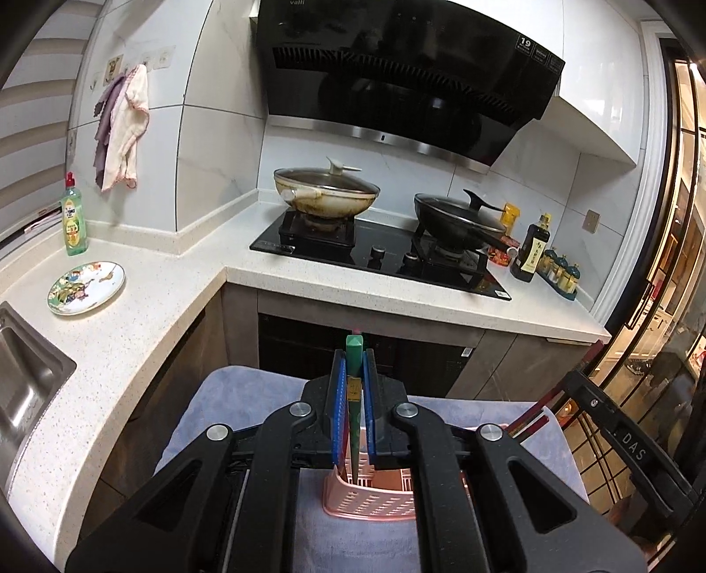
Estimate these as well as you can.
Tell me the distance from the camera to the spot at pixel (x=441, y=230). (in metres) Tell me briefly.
I'd estimate 0.762 metres.
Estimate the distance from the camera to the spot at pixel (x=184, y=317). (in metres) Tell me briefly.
I'd say 0.406 metres.
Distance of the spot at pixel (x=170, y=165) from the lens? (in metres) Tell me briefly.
The depth is 0.456 metres.
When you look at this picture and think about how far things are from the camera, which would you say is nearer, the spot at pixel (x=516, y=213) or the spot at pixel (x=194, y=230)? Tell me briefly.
That would be the spot at pixel (x=194, y=230).
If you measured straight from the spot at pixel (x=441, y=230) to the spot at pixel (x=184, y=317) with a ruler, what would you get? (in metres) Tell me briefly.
Straight line: 0.693 metres.
